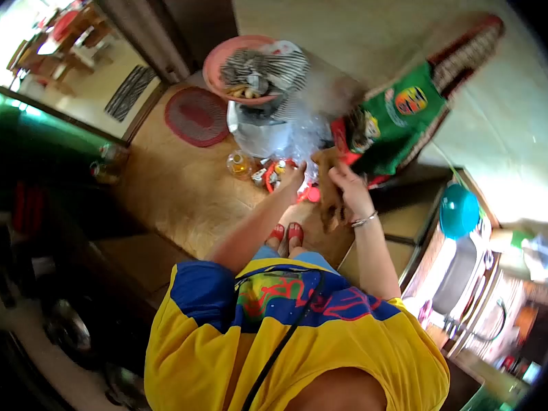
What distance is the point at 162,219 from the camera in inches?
54.96

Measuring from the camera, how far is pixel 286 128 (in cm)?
92.2

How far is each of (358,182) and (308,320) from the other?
279 millimetres

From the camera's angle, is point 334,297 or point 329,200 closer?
point 334,297

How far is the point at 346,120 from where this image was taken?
735mm

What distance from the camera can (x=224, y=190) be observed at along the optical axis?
4.864ft

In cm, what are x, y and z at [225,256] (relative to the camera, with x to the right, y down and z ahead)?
(-9.3, 9.9, 38.8)

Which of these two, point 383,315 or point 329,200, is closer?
point 383,315

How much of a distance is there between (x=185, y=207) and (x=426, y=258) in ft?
4.750

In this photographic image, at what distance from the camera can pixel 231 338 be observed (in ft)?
0.569

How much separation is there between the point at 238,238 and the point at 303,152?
2.561ft

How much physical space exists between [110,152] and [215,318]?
5.389 ft

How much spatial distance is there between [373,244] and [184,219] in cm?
132.5

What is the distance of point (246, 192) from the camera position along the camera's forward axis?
151.0 cm

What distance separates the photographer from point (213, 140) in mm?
1441

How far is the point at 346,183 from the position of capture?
39.2 cm

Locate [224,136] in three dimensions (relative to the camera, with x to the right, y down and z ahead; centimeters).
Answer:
(-35.3, -50.9, 144.7)

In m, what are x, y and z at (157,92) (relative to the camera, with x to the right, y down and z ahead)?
(-0.974, -0.970, 1.394)

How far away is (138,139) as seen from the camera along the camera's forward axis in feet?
4.547

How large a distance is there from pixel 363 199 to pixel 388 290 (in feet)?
0.668
